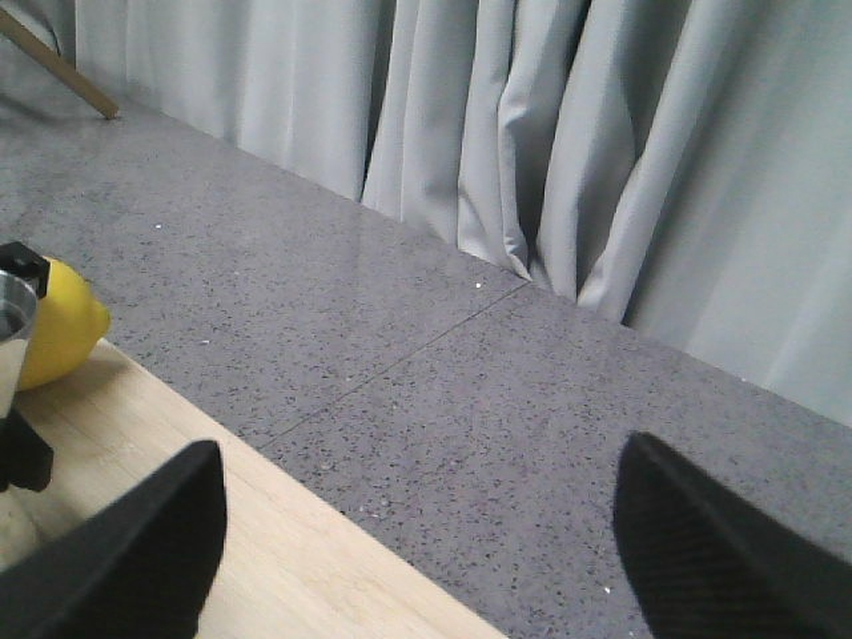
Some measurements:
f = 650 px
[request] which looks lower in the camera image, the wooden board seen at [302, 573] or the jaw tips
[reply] the wooden board seen at [302, 573]
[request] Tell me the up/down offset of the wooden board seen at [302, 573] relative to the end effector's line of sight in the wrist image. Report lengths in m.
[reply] 0.12 down
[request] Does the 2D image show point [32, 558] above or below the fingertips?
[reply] below
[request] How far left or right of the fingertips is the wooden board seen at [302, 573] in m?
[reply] 0.05 left
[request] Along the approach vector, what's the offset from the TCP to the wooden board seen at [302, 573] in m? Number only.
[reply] 0.11
